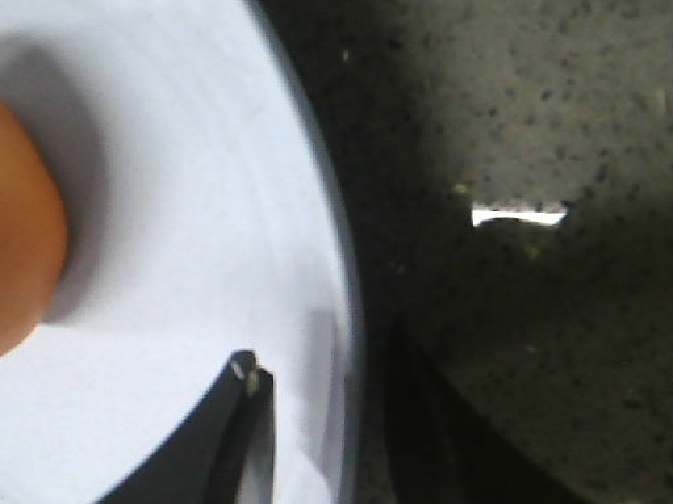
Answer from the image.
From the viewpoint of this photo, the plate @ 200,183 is 13.8 cm away.
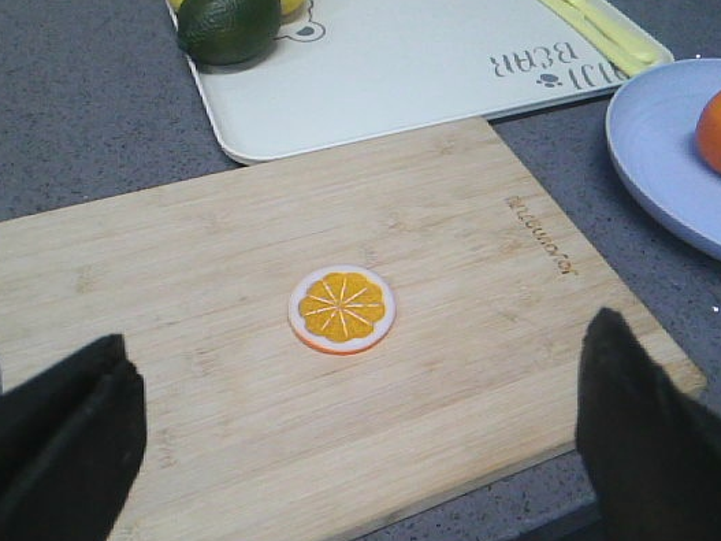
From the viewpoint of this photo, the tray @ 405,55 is 54.9 cm away.
